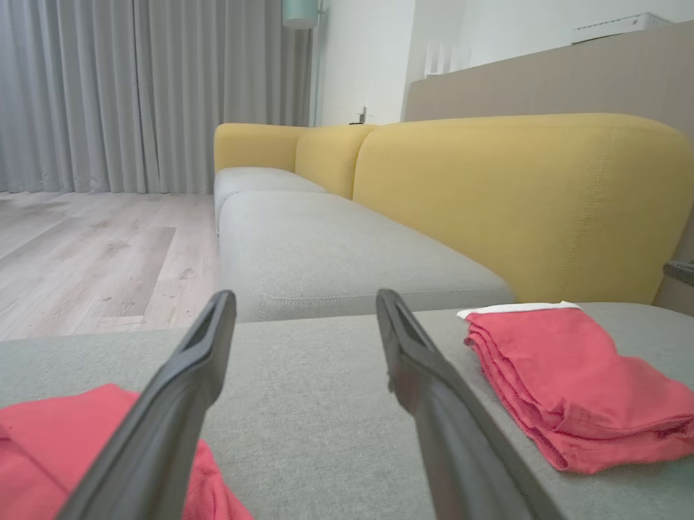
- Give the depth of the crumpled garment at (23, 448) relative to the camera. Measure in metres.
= 0.149
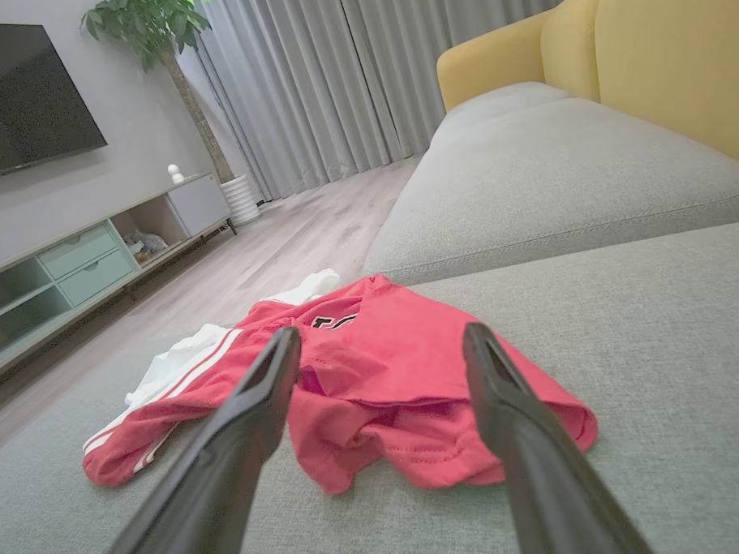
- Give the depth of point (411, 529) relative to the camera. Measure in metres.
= 0.175
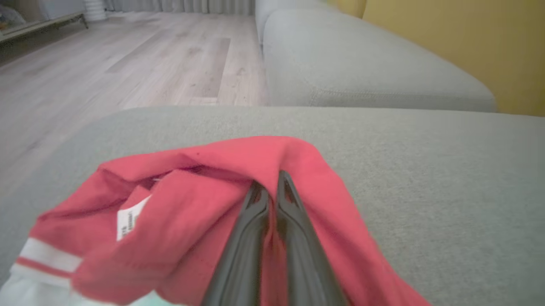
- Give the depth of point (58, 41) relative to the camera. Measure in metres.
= 1.606
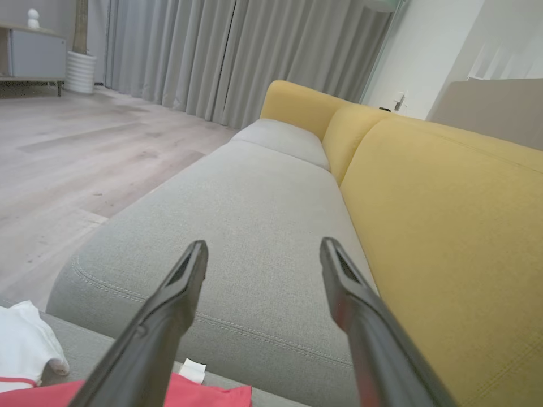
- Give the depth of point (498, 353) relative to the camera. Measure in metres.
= 0.326
